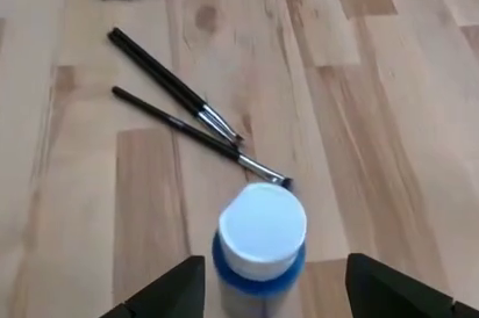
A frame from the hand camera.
Query: left/right distance from the fingertips to the white-capped blue paint bottle located at (258, 253)
(Unit: centimetres)
Result: left: 0.7
Query: Seen from my wrist camera, is the white cap located at (264, 216) above or below my line, and how far (centimetres)?
Result: up: 1.3
Query: How far must I translate sideways so my jaws align with the white cap located at (264, 216) (centimetres)?
Result: left: 0.5
Query: What distance along the pointing axis separates the jaws from the white cap located at (264, 216) (centimetres)? Digits only.
Result: 0.8
